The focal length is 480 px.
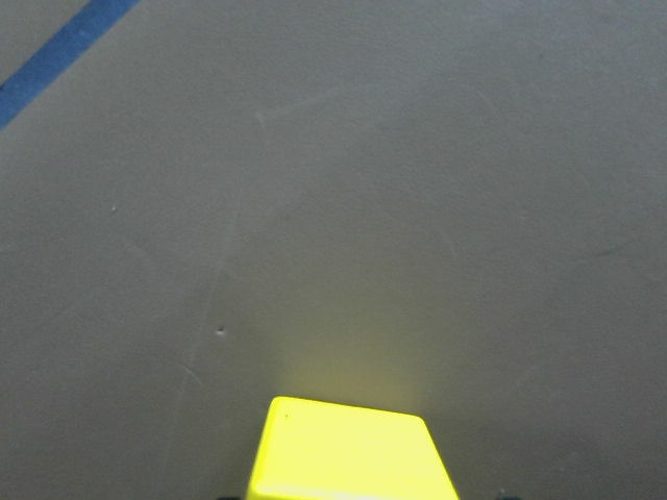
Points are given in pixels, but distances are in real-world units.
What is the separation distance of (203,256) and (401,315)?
0.07m

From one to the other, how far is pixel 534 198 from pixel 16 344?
0.566 ft

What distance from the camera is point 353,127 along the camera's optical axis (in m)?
0.15

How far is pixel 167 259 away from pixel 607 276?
0.14m

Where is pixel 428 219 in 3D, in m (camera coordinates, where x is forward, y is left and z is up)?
(0.154, -0.030, 0.011)

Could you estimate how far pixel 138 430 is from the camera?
15.9cm

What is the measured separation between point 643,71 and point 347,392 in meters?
0.14

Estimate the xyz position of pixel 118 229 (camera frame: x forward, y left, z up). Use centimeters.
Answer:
(15.3, 6.8, 0.7)

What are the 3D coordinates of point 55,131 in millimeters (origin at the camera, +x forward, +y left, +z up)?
(150, 87, 38)

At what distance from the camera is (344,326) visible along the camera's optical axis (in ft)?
0.51

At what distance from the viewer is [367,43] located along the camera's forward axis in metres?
0.15

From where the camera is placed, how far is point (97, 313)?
15.5 centimetres

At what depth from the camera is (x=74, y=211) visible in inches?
6.01

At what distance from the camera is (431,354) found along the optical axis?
0.516 feet

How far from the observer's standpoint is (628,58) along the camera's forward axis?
0.491 ft

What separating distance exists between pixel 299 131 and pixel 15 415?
0.13 metres

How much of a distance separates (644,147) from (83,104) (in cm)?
17.6

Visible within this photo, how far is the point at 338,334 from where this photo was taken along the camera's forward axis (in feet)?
0.51
